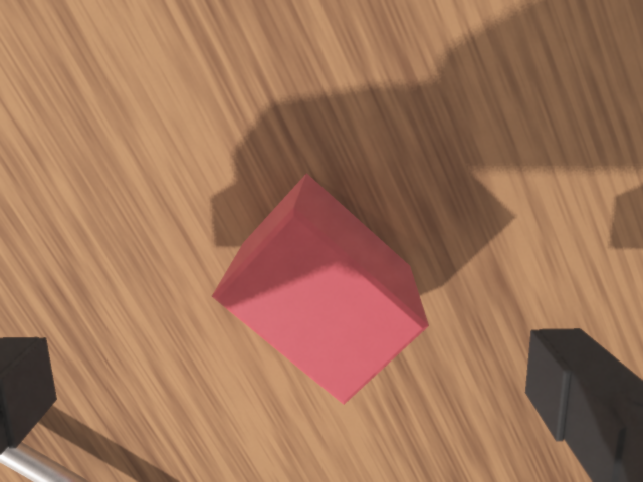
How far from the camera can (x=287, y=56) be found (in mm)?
158

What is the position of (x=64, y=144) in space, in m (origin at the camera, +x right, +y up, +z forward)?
(-0.078, 0.029, 0.168)

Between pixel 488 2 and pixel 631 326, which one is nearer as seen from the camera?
pixel 488 2

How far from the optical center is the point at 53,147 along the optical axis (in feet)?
0.553

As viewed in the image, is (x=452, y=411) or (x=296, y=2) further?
(x=452, y=411)

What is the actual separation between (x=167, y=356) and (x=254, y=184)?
68mm

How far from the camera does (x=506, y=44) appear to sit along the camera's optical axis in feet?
0.506

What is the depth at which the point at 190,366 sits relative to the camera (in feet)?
0.620

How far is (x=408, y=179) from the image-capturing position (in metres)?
0.167

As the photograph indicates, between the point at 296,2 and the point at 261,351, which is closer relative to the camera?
the point at 296,2

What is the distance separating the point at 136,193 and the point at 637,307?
16.1 cm

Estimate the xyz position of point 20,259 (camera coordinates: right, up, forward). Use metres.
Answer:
(-0.097, -0.006, 0.180)

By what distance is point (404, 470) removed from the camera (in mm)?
198

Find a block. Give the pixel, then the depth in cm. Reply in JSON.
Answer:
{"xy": [324, 291], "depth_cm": 13.0}

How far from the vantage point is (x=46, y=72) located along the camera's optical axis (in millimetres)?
162

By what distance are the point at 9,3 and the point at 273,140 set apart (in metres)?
0.083

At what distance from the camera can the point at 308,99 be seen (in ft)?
0.528

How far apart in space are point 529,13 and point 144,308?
0.480 feet
